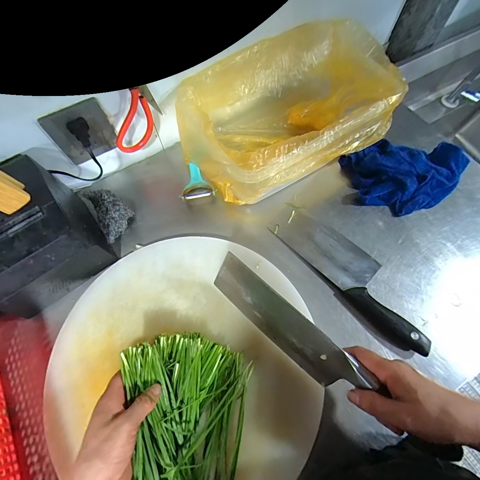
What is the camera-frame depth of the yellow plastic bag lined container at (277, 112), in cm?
46.5
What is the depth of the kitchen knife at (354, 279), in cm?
41.0
